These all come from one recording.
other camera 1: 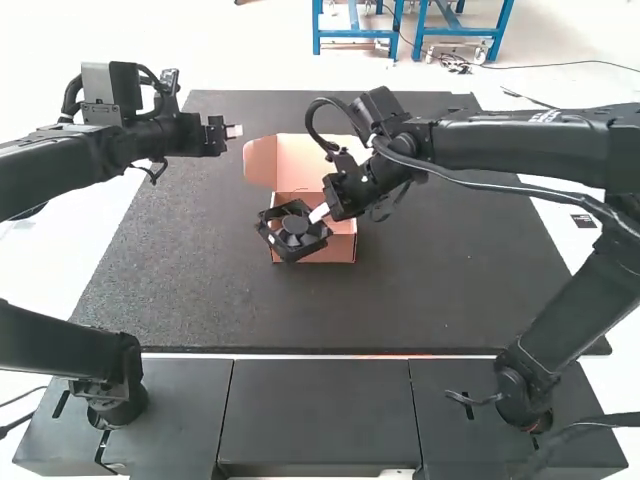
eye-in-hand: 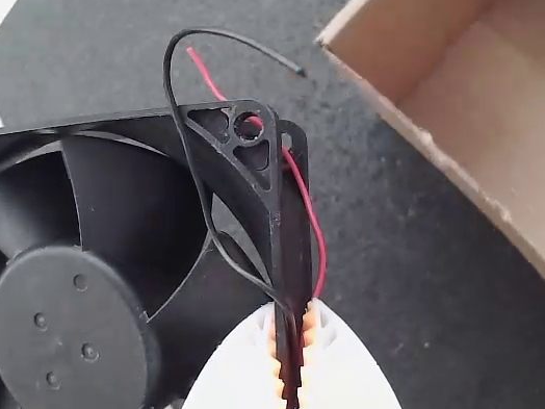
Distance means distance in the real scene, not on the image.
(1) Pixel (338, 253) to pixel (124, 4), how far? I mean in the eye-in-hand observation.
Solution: Best guess: 25.2 cm.
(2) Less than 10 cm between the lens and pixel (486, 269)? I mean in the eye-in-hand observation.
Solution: no
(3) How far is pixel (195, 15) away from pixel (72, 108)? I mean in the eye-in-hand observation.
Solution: Roughly 11.7 cm.
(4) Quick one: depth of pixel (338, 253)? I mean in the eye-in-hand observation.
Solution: Estimated at 28.7 cm.
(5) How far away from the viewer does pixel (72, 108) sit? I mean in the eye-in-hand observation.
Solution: Depth: 39.7 cm.
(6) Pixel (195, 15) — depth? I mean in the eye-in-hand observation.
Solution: Looks like 36.0 cm.
